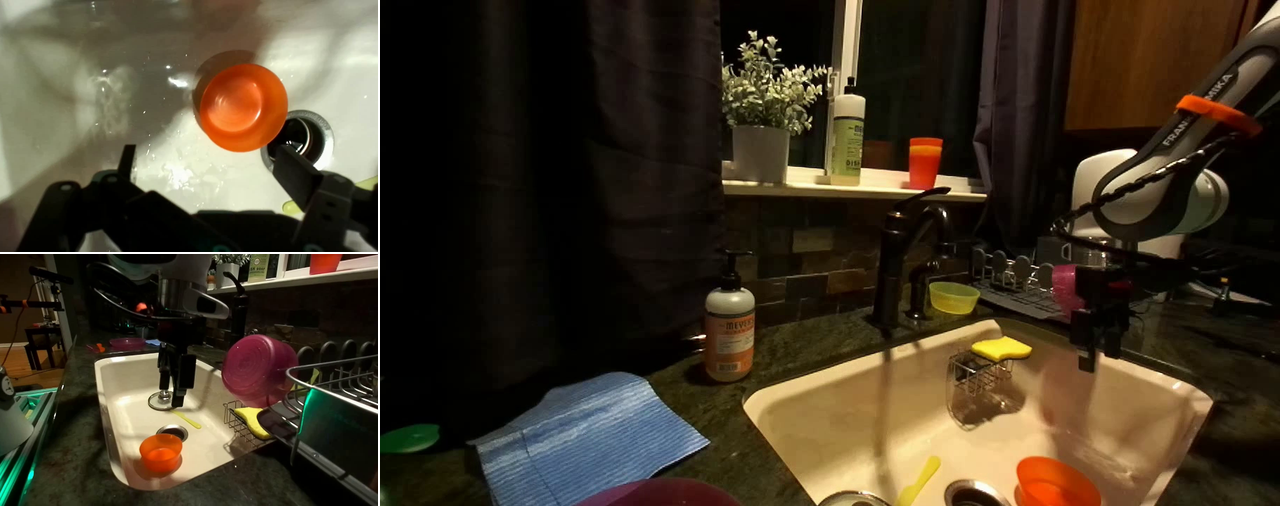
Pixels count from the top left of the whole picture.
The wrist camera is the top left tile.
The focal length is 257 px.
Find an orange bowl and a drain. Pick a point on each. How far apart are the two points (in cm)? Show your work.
Orange bowl: pixel (243, 106), depth ≈ 38.1 cm
Drain: pixel (323, 140), depth ≈ 38.5 cm
Offset in the image plane ≈ 13.2 cm
Depth offset = 38.5 - 38.1 = 0.4 cm
Straight-line distance = √(offset in the image plane² + depth offset²) = √(13.2² + 0.4²) = 13.2 cm
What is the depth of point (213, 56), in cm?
37.0
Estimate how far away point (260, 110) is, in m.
0.380
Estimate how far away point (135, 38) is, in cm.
36.8
